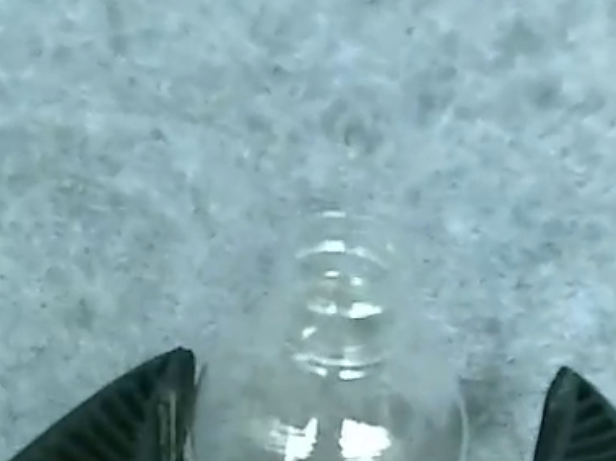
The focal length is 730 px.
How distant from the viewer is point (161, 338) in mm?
131

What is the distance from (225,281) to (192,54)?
1.55 inches

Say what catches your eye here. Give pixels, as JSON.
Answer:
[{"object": "clear bottle", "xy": [347, 317]}]

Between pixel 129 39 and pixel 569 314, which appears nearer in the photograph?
pixel 129 39

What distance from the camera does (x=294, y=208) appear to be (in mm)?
116

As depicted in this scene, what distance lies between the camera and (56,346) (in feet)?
0.437

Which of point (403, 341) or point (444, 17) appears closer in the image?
point (444, 17)

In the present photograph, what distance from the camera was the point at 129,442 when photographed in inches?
3.95

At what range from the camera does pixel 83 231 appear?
0.393 feet

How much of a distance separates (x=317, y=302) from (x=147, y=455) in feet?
0.124

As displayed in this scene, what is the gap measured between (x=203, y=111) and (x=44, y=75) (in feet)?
0.079

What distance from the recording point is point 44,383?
0.453ft

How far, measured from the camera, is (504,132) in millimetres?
108

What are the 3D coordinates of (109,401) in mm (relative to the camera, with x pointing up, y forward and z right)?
(-25, 106, -29)

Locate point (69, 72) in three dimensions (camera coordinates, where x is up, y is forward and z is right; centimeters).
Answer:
(2.3, 10.6, -3.5)

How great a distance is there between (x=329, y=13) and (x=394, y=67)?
1.2 centimetres

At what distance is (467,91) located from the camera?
10.5 centimetres

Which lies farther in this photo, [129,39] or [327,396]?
[327,396]
